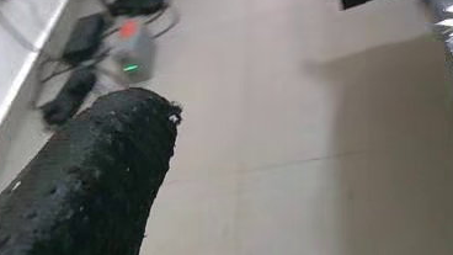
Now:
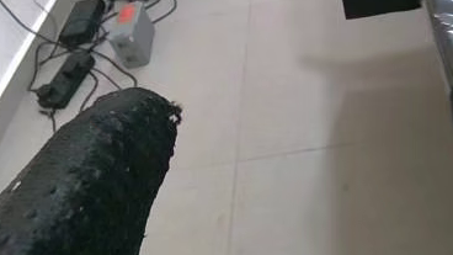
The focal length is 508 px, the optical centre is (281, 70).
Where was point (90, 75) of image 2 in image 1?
[93, 91]
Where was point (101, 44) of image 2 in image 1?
[103, 61]
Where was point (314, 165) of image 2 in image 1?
[319, 175]
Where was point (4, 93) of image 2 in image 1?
[8, 111]
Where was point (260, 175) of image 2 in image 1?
[265, 186]
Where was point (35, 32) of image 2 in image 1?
[37, 50]
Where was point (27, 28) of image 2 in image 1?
[30, 47]
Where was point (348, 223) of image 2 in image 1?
[356, 232]
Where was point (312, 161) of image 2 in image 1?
[317, 171]
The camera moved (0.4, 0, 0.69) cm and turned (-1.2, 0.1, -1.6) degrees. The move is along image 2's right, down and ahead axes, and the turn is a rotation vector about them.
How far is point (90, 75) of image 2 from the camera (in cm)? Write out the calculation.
Same point in image 1: (93, 91)
Lens distortion: small
Without the rotation = (93, 91) rotated by (1.2, -0.1, 1.6) degrees = (92, 75)
Shift in x = 92 - 90 = 2 px, too small to triangulate
Depth ≈ 144.9 cm
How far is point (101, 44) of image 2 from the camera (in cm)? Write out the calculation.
Same point in image 1: (103, 61)
Lens distortion: small
Without the rotation = (103, 61) rotated by (1.2, -0.1, 1.6) degrees = (102, 45)
Shift in x = 102 - 101 = 1 px, too small to triangulate
Depth ≈ 152.8 cm
